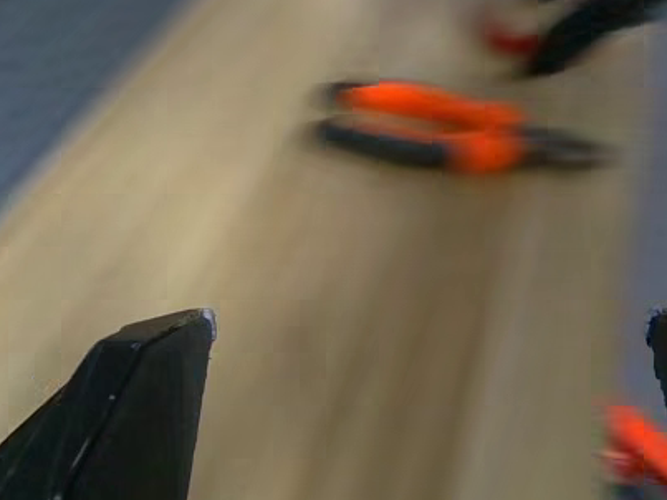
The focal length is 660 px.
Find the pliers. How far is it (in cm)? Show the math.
Location: (472, 136)
Endpoints: (342, 112), (611, 157)
Span in pixels = √((611 − 342)² + (157 − 112)²) = 273 px
True span ≈ 13.7 cm
Depth = focal length × true span / span in pixels = 660 × 13.7 / 273 = 33.1 cm
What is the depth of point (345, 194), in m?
0.30
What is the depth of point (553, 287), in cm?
27.3
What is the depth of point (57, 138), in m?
0.31
